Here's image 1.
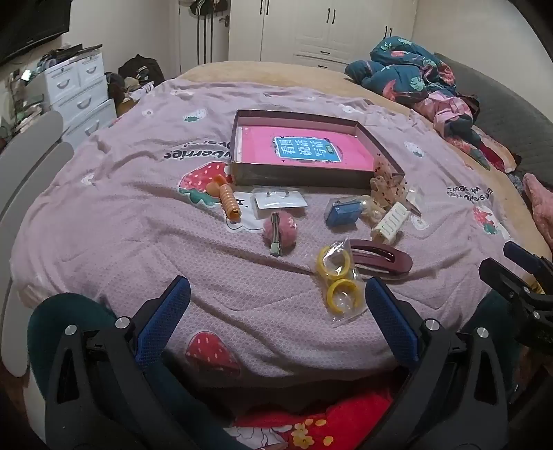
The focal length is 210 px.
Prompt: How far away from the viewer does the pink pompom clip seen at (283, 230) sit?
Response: I'd estimate 0.227 metres.

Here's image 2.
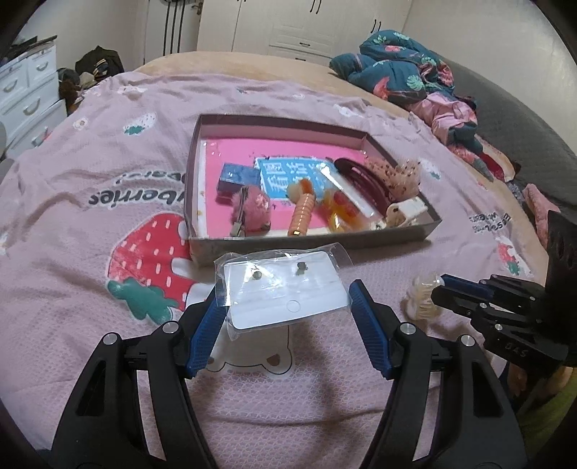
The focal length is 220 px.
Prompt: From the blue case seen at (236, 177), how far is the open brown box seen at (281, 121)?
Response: 0.165 metres or so.

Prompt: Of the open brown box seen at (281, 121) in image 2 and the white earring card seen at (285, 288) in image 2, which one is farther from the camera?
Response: The open brown box is further away.

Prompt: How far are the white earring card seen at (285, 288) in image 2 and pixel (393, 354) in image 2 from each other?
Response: About 0.065 metres apart.

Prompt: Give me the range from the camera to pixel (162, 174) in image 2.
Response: 0.221 metres or so.

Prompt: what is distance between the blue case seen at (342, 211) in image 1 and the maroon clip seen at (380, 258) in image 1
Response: That's roughly 0.074 metres.

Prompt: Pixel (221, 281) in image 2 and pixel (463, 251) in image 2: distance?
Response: Approximately 0.353 metres.

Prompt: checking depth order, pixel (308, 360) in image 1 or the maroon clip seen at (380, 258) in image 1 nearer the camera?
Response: Pixel (308, 360) in image 1 is closer to the camera.

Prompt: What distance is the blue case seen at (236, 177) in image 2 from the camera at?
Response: I'd estimate 0.216 metres.

